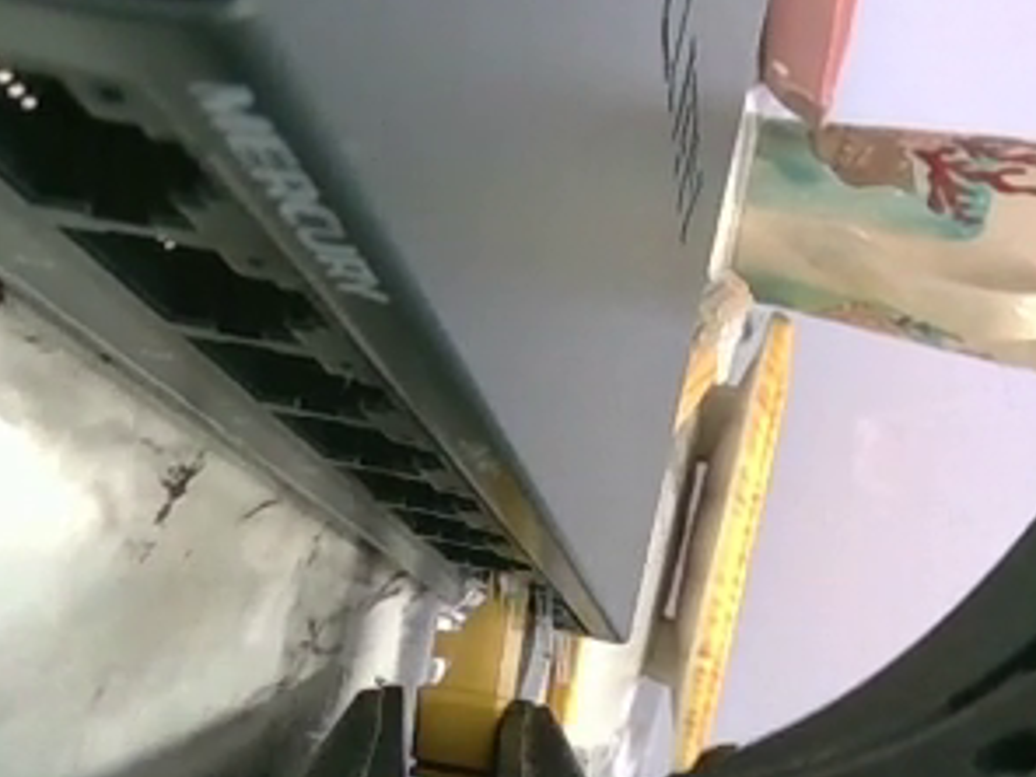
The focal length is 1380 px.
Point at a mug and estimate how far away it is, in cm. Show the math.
Pixel: (960, 243)
Edges: (910, 338), (932, 133)
Apparent size = √((932 - 910)² + (338 - 133)²) = 206 px
True size ≈ 8.2 cm
Depth = focal length × true size / apparent size = 1380 × 8.2 / 206 = 54.9 cm
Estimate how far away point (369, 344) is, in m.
0.067
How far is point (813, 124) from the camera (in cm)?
51.4
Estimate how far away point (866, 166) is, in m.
0.531
